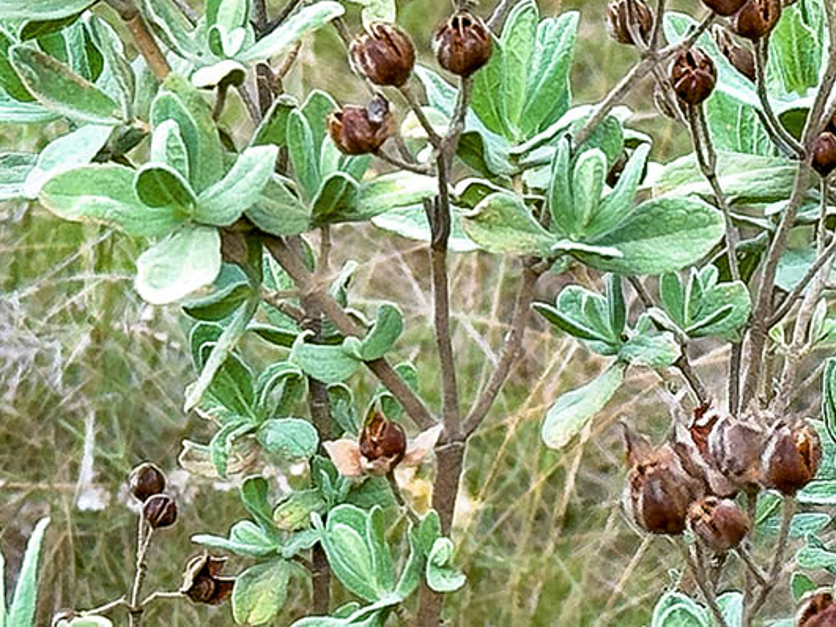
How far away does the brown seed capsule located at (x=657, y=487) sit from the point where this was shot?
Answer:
35.6 centimeters.
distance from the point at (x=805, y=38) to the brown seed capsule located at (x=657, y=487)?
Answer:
9.1 centimeters.
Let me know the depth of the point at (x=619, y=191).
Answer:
38.8 centimeters.
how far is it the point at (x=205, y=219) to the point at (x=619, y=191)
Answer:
5.8 centimeters.
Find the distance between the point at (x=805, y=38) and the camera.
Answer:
42.3 centimeters.
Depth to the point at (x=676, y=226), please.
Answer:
39.0 centimeters.
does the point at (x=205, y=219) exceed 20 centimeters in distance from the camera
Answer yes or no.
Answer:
Yes.
